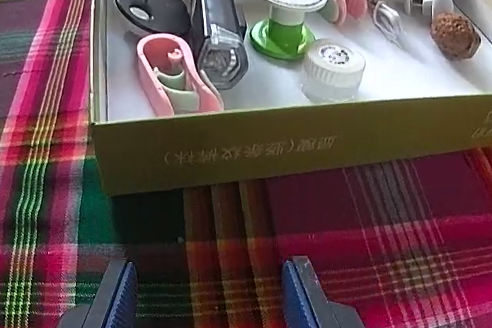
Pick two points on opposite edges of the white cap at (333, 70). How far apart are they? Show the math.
Real size ≈ 2.6 cm
Edge pixels: (301, 70), (363, 70)
Apparent size = 363 - 301 = 62 px
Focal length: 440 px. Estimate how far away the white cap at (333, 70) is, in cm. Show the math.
Distance from the camera = focal length × real size / apparent size = 440 × 2.6 / 62 = 18.5 cm
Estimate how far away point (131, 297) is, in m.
0.11
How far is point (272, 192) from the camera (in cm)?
15.7
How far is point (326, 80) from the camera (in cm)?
17.3
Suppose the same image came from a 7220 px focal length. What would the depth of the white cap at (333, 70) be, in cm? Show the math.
Distance from the camera = focal length × real size / apparent size = 7220 × 2.6 / 62 = 302.8 cm
